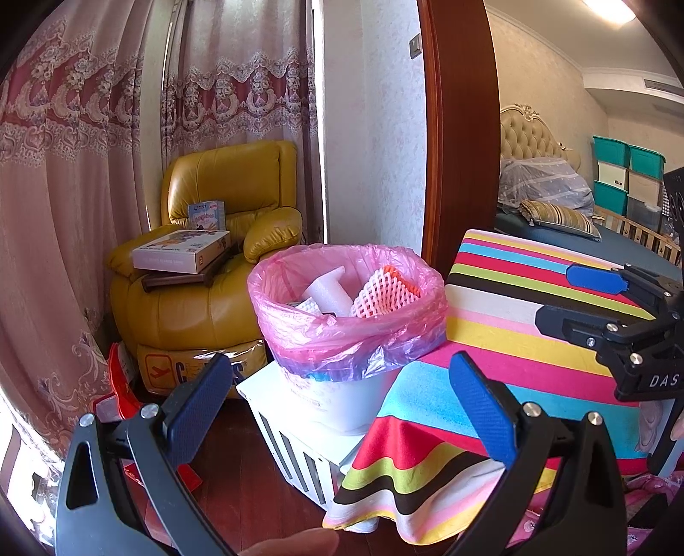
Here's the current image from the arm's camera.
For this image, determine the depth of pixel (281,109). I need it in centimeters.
approximately 141.8 cm
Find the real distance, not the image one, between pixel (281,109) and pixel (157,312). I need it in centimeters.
approximately 140.5 cm
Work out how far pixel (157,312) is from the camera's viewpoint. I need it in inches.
approximately 31.0 in
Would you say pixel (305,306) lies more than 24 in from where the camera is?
no
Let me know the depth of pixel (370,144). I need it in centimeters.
approximately 132.7 cm
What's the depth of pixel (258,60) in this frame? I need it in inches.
approximately 47.2 in
